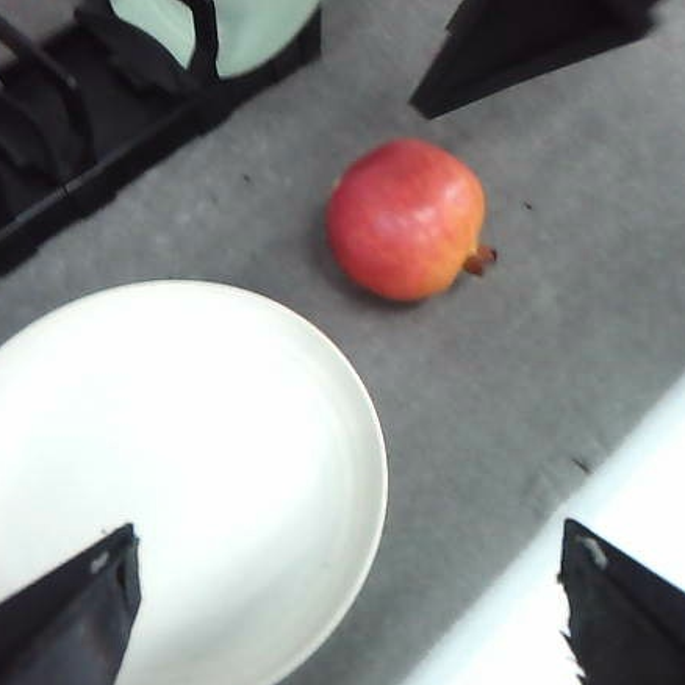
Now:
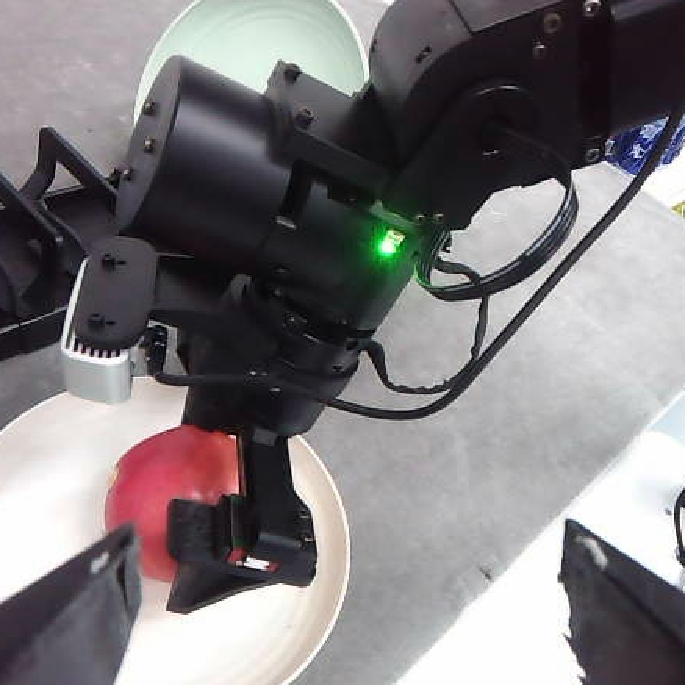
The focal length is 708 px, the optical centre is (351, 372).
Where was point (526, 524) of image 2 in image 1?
[641, 390]
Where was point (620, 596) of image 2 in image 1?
on the gripper
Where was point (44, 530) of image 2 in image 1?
[39, 489]
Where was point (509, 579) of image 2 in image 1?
[615, 465]
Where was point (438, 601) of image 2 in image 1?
[516, 509]
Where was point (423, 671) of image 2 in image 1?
[496, 601]
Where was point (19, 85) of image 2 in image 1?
out of view
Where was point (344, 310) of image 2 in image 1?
moved
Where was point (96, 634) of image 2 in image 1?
on the gripper
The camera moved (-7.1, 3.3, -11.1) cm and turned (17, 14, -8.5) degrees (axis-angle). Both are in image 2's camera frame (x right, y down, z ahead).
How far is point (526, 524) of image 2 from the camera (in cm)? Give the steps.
Match in image 1: (641, 390)
Lens distortion: small
With the camera's turn undone = (641, 390) rotated by (-17, -14, 8.5) degrees = (443, 631)
Parallax in y = 631 − 524 = 107 px
Pixels from centre = 631 − 372 = 259 px
Depth = (focal length × move down − pixels from centre × move ahead) / parallax = (708 × 3.3 − 259 × (-11.1)) / 107 = (2336.4 − (-2874.9)) / 107 = 5211.3 / 107 = 48.7 cm
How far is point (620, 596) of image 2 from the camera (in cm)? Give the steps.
Match in image 1: it moves with the camera, so can't triangulate
Estimated depth ≈ 9.9 cm
